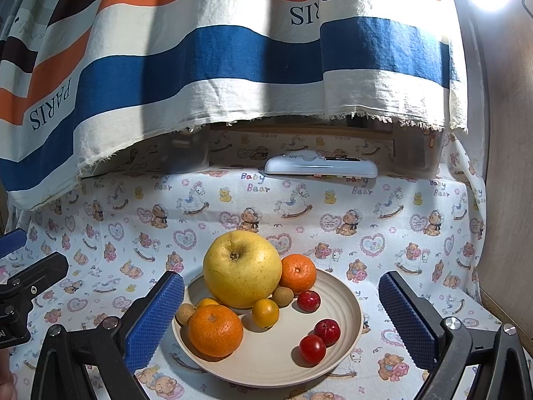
Would you mind estimating how wide the big yellow apple is in cm? Use a full sentence. -> The true width of the big yellow apple is 8.1 centimeters.
what's the real distance the big yellow apple at [243, 266] to the beige plate at [268, 360]
Answer in cm. Use a full sentence. -> The straight-line distance between the big yellow apple at [243, 266] and the beige plate at [268, 360] is 9.3 centimeters.
